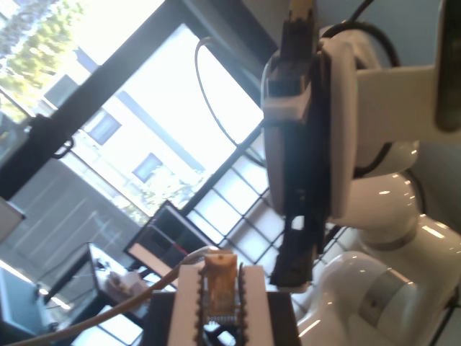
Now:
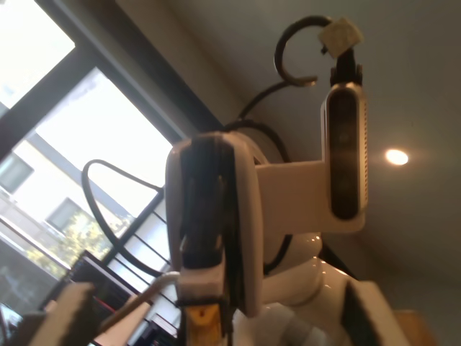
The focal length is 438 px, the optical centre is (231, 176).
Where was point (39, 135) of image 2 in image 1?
[126, 92]
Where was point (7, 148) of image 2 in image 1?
[100, 102]
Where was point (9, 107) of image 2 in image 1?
[101, 64]
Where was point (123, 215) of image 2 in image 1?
[201, 171]
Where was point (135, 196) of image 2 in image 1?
[214, 153]
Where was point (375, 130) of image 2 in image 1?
out of view
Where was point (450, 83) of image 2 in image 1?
out of view
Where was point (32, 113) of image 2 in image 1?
[120, 69]
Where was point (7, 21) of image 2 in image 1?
out of view
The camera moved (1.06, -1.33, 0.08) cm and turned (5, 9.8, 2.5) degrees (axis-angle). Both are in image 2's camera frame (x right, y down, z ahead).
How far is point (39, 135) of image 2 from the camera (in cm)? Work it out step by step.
Same point in image 1: (126, 92)
Lens distortion: small
With the camera's turn undone = (126, 92) rotated by (-5, -9.8, -2.5) degrees = (41, 134)
Shift in x = 41 − 39 = 2 px, too small to triangulate
Depth by eye ≈ 287.9 cm
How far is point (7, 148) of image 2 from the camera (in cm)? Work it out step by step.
Same point in image 1: (100, 102)
Lens distortion: small
With the camera's turn undone = (100, 102) rotated by (-5, -9.8, -2.5) degrees = (12, 145)
Shift in x = 12 − 7 = 5 px, too small to triangulate
Depth by eye ≈ 275.2 cm
